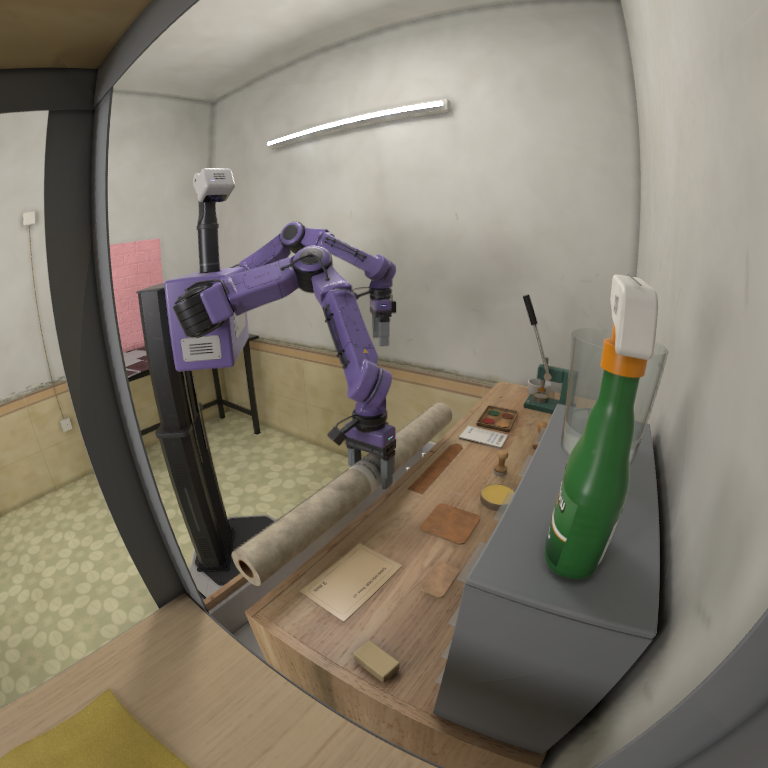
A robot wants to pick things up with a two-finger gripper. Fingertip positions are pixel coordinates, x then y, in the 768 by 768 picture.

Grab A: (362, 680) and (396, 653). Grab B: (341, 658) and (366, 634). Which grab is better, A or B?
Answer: A

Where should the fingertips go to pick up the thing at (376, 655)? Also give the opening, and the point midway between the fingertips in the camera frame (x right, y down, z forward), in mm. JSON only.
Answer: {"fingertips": [[362, 675], [390, 652]], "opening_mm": 57, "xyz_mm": [-11, 396, 449]}

